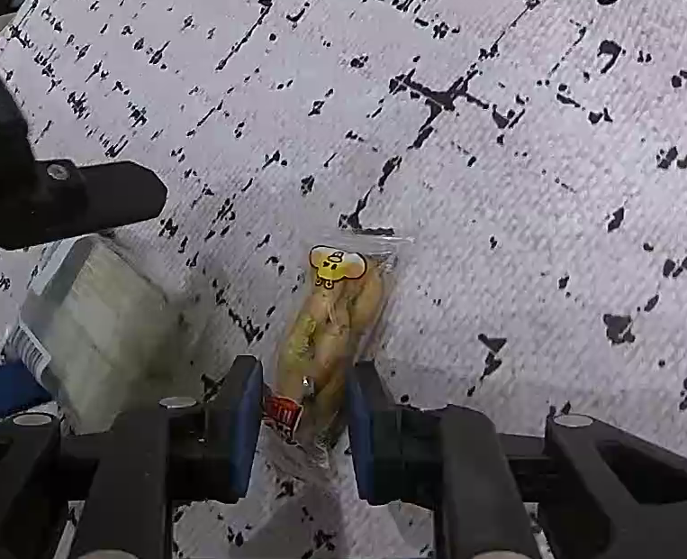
Q: i need the depth for the yellow peanut packet at column 330, row 322
Report lengths in cm. Tell me briefly.
A: About 15.8 centimetres from the camera.
Q: Judging by depth only, is the spot at column 185, row 31 nearer to the viewer than the spot at column 257, row 88?
A: nope
Q: please estimate depth for the spot at column 85, row 130
Report lengths in cm. Tell me briefly.
A: Around 28.4 centimetres.
Q: Could you estimate how far the spot at column 430, row 429 is from the camera? Report lengths in cm. Tell me briefly.
A: Close to 9.7 centimetres.
